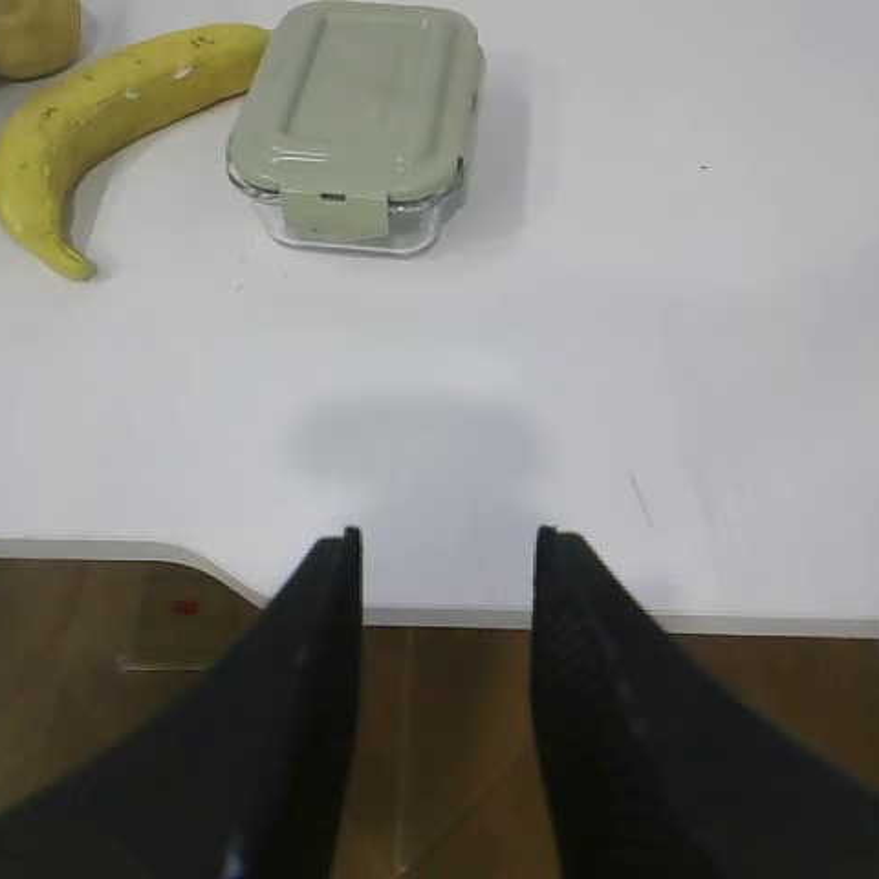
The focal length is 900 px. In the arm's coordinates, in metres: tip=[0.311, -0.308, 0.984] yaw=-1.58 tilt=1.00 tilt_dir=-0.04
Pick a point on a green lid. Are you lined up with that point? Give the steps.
Green lid: at (358, 119)
Going straight down, the gripper lands at: (412, 819)
Error right in the image ≈ -0.025 m
Error up in the image ≈ 0.278 m
Image right, in the arm's axes = (cos(yaw), sin(yaw)) = (cos(-1.58), sin(-1.58)) = (-0.009, -1.000)
Image up, in the arm's axes = (-sin(yaw), cos(yaw)) = (1.000, -0.009)
Move = error right × image right + error up × image up = -0.025 × (-0.009, -1.000) + 0.278 × (1.000, -0.009) = (0.278, 0.022) m
Target = tip + move = (0.311, -0.308) + (0.278, 0.022) = (0.589, -0.286) m
Length of the move = √(0.278² + 0.022²) = 0.279 m
Lined up (within 0.02 m)? 0.279 ≥ 0.02, so no
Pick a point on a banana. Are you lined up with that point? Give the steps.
Banana: at (152, 83)
Going straight down, the gripper lands at: (412, 819)
Error right in the image ≈ -0.131 m
Error up in the image ≈ 0.346 m
Image right, in the arm's axes = (cos(yaw), sin(yaw)) = (cos(-1.58), sin(-1.58)) = (-0.009, -1.000)
Image up, in the arm's axes = (-sin(yaw), cos(yaw)) = (1.000, -0.009)
Move = error right × image right + error up × image up = -0.131 × (-0.009, -1.000) + 0.346 × (1.000, -0.009) = (0.347, 0.128) m
Target = tip + move = (0.311, -0.308) + (0.347, 0.128) = (0.658, -0.180) m
Length of the move = √(0.347² + 0.128²) = 0.370 m
Lined up (within 0.02 m)? 0.370 ≥ 0.02, so no
